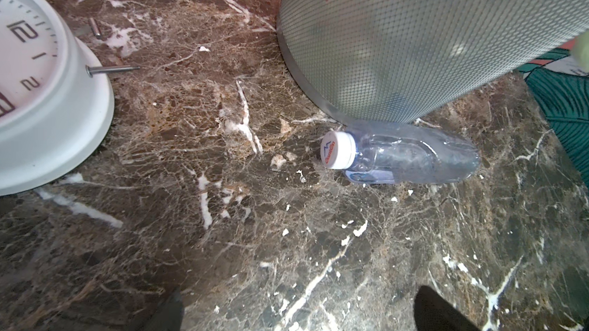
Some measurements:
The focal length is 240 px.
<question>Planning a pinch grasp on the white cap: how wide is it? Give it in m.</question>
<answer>About 0.034 meters.</answer>
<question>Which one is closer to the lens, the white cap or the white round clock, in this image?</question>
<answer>Should be the white round clock.</answer>
